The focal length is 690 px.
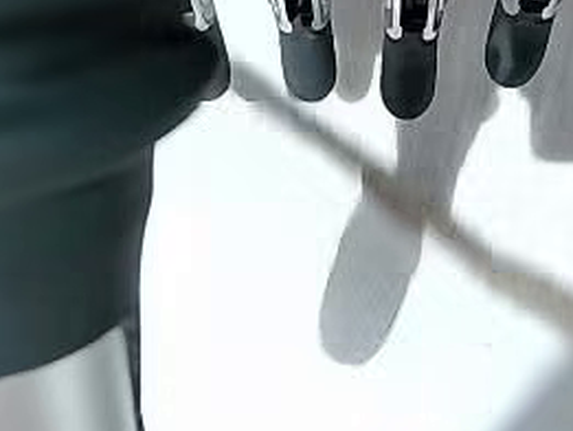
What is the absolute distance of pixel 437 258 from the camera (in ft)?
0.713

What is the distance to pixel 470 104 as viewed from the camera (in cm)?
20.8

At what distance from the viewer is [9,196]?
5.8 centimetres

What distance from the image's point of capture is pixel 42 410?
0.231 feet

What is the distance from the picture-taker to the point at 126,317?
7.3 cm

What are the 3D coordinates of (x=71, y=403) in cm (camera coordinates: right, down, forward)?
(-2.2, 1.9, 7.1)

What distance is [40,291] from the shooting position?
0.064 meters

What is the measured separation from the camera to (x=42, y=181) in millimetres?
57

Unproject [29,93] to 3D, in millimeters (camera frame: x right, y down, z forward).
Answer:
(-19, -9, 53)

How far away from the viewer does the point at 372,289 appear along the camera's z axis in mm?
232

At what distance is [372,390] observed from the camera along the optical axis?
0.766ft

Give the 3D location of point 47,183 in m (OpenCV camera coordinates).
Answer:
(-0.019, -0.002, 0.058)
